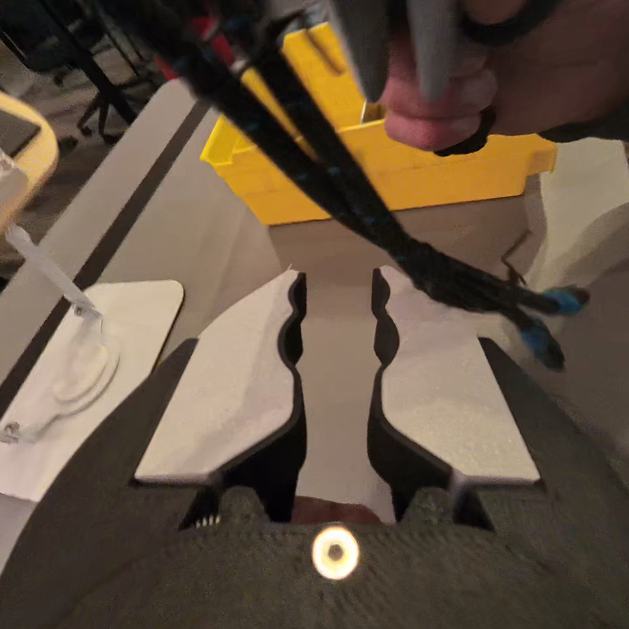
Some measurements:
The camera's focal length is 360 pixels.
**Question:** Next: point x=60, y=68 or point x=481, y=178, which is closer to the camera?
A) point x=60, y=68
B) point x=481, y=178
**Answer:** B

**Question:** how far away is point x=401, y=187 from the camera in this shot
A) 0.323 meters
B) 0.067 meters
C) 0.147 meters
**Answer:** A

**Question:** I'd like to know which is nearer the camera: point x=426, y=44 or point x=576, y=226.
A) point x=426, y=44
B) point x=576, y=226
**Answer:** A

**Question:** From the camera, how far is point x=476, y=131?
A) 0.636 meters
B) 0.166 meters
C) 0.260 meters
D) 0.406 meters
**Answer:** B

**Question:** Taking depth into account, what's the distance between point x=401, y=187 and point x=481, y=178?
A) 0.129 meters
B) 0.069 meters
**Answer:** B

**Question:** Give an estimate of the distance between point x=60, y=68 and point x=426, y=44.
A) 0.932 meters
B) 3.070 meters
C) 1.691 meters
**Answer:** B

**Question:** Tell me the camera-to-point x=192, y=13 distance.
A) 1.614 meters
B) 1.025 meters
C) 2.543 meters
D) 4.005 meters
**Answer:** C

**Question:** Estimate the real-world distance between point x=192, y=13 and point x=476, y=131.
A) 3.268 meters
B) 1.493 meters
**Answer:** A

